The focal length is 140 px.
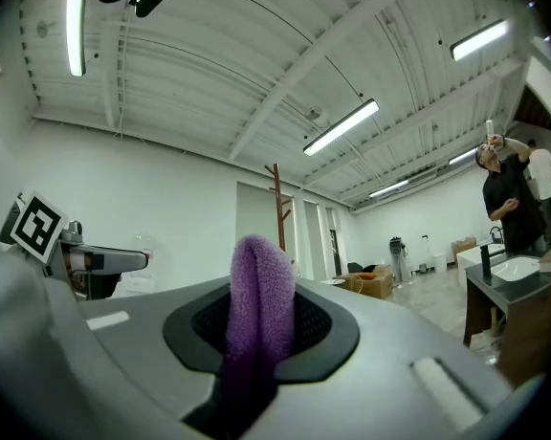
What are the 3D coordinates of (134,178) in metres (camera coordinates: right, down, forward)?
(-1.839, -0.503, 1.343)

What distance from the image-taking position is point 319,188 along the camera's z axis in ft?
11.86

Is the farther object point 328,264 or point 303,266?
point 328,264

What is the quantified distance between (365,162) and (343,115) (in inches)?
44.98

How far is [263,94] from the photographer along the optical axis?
51.42 inches

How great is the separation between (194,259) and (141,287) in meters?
0.71

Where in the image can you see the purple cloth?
(257, 309)

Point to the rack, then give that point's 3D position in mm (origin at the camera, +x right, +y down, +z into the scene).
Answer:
[278,204], at (21, -95, 862)

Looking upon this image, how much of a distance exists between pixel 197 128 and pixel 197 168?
61.0cm

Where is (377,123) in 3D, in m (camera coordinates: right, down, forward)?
(1.631, -1.454, 1.722)

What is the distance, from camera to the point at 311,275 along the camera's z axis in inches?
112.73

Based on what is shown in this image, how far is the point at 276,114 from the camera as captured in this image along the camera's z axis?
1.60 m

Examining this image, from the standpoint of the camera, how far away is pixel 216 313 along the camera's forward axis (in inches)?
2.70

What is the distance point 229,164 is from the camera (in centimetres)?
236.8

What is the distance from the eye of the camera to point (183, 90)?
3.504ft

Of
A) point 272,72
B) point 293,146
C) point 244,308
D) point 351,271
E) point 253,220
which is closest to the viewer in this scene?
point 244,308

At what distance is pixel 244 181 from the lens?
2.48 m

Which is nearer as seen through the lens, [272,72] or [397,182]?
[272,72]

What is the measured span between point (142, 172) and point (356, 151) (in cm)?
325.6
